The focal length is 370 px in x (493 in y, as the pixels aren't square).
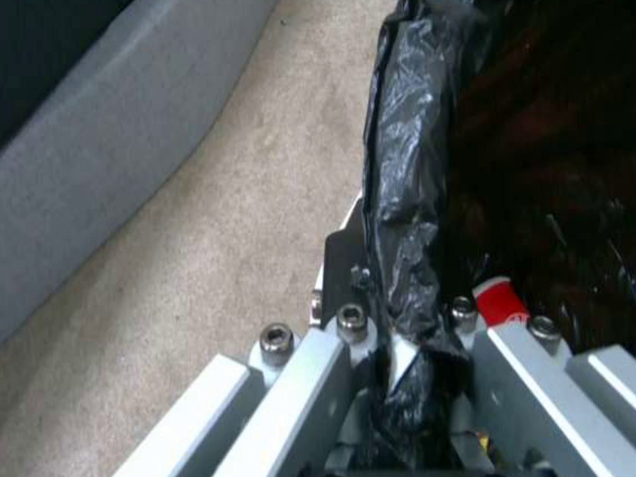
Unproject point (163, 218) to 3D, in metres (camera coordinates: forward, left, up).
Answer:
(0.555, 0.230, 0.022)

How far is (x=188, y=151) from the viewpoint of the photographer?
59.7cm

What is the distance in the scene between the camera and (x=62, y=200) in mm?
468

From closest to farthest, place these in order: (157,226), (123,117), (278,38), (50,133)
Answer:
(50,133) < (123,117) < (157,226) < (278,38)

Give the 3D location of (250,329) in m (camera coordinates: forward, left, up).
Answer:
(0.462, 0.083, -0.085)

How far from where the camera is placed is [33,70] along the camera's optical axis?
38.8 cm

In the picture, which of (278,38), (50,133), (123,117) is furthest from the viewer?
(278,38)

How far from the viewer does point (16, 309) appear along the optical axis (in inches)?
19.45

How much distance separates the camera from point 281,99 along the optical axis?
0.63m

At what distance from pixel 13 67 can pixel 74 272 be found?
238 mm

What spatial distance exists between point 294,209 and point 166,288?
0.19m

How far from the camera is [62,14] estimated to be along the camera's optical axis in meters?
0.40

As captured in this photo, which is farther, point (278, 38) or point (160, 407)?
point (278, 38)

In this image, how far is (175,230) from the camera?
1.784 ft

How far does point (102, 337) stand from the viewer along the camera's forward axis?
19.28 inches

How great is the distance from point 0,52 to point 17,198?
12.3 centimetres

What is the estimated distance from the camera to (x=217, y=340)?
46.3 cm

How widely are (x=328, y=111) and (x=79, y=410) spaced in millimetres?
460

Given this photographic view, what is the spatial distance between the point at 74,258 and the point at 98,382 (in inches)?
5.78

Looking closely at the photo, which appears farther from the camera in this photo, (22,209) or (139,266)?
(139,266)

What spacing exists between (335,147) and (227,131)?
18.7 cm

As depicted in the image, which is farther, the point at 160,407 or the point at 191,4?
the point at 191,4

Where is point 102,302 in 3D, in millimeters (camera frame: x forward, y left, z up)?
(512, 295, -66)
